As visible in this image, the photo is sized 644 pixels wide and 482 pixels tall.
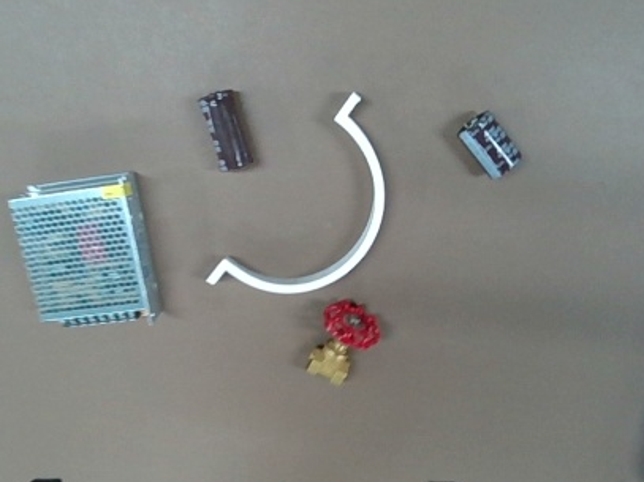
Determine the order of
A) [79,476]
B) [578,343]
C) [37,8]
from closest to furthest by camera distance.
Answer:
[37,8], [578,343], [79,476]

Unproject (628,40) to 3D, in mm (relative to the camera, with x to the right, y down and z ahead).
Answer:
(238, -155, 502)

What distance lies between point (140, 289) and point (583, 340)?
15.55 inches

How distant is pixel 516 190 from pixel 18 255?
0.444 meters

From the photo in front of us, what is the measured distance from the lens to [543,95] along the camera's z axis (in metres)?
0.512

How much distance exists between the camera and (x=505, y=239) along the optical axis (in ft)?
1.768

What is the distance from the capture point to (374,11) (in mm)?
497

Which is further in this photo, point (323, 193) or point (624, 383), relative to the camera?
point (624, 383)

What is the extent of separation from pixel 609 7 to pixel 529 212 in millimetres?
167

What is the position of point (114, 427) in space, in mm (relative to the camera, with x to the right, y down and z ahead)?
(-205, 185, 583)

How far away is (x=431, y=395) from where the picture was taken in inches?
22.56

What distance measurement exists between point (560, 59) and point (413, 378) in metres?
0.297

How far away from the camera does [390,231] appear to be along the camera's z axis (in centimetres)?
53.7

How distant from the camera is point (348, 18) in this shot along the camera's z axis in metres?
0.499

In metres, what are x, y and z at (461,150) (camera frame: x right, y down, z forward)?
(0.114, -0.074, 0.522)

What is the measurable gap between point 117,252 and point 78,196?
5.5 centimetres

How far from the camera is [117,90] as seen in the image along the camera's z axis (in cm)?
51.1

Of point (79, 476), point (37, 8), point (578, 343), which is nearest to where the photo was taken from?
point (37, 8)

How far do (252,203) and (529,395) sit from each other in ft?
1.020

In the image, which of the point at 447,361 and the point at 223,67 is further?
the point at 447,361

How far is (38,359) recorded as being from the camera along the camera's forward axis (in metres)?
0.567

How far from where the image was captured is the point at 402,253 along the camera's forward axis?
1.777 ft

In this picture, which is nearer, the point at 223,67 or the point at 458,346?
the point at 223,67
